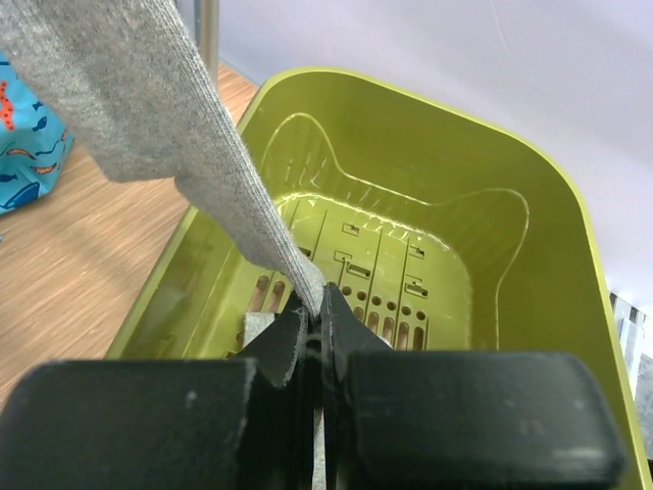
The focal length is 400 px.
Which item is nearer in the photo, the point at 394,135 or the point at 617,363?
the point at 617,363

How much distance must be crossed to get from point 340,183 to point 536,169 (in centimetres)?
18.6

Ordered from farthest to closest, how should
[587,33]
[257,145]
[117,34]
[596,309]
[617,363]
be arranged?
[587,33] → [257,145] → [596,309] → [617,363] → [117,34]

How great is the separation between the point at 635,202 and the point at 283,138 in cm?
38.4

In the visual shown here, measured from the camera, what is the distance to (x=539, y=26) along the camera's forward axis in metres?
0.38

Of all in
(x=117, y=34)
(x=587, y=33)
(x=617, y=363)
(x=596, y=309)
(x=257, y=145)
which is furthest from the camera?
(x=587, y=33)

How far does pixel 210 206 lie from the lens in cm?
13.4

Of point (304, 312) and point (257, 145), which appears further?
point (257, 145)

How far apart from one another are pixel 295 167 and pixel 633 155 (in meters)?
0.34

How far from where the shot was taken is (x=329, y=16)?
0.49m

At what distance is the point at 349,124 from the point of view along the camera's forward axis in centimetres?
36.7

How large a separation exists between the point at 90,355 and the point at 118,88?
0.28 m

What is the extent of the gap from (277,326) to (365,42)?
0.47 m

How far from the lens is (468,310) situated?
0.41 metres

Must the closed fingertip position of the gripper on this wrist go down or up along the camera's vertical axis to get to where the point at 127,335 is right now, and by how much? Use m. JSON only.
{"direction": "down", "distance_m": 0.021}

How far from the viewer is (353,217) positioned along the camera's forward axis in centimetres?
43.8

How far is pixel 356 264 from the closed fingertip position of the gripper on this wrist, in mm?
263

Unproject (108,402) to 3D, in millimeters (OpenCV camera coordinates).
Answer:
(-18, 13, 32)

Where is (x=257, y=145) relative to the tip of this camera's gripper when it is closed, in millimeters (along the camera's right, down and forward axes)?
(-52, -98, 166)

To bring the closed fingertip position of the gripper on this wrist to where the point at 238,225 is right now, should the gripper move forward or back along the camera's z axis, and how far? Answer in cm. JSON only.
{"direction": "back", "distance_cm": 2.0}

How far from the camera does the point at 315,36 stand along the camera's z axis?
519 mm

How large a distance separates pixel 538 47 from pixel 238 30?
40.4 centimetres

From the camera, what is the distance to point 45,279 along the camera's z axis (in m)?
0.34

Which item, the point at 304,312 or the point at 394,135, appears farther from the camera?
the point at 394,135

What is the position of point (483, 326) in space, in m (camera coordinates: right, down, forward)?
(0.149, 0.075, 0.382)

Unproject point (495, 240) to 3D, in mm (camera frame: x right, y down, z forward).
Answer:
(167, -7, 396)

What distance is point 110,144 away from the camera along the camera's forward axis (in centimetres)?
12.8
